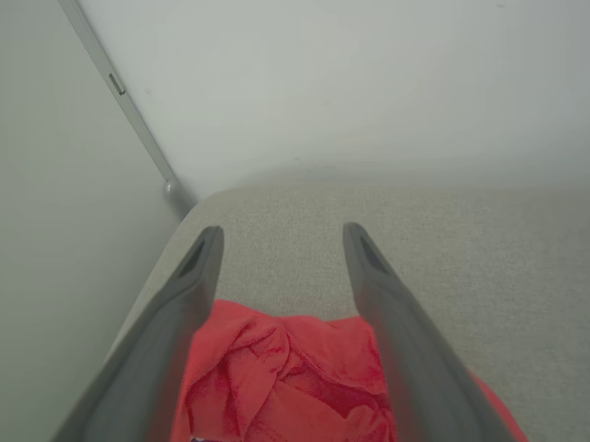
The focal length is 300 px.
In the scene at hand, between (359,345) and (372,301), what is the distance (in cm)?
14.4

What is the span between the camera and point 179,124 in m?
0.581

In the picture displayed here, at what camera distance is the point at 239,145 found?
58.4 cm

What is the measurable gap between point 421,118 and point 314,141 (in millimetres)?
179

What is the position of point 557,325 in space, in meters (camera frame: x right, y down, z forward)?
(0.212, 0.085, 0.237)

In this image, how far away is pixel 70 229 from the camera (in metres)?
0.422

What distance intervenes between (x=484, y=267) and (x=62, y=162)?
20.85 inches

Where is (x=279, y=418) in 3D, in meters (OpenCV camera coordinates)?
(-0.010, 0.118, 0.182)

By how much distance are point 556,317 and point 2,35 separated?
646 mm

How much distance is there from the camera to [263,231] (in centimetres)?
35.9

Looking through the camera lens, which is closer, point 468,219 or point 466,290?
point 466,290

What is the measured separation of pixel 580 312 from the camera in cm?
24.1

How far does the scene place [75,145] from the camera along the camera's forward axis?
1.396 ft

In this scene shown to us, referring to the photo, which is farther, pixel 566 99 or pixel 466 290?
pixel 566 99

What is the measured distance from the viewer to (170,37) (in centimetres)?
45.2

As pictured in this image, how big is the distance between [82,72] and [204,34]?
0.192 m

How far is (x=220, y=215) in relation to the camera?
1.299 feet

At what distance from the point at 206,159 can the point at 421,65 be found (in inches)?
17.14

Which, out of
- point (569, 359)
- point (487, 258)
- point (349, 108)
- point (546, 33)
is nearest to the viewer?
point (569, 359)

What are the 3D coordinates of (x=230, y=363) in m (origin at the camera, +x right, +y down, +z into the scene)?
(-0.039, 0.087, 0.186)

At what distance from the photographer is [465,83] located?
403 mm

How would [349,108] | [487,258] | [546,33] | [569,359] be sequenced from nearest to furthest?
[569,359] < [487,258] < [546,33] < [349,108]

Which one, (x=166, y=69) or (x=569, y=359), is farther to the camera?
(x=166, y=69)
